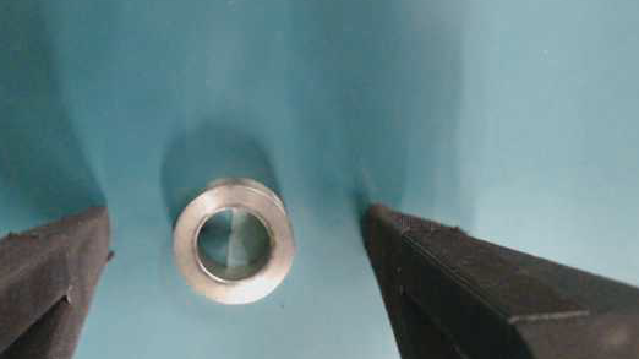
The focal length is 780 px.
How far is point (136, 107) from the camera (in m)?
0.158
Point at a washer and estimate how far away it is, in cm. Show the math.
Location: (235, 194)
Edge pixels: (234, 178), (234, 303)
Span in the image = 303 - 178 = 125 px
Real span ≈ 2.5 cm
Depth = focal length × real span / span in the image = 780 × 2.5 / 125 = 15.6 cm
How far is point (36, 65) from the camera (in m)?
0.156
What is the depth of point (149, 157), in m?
0.159
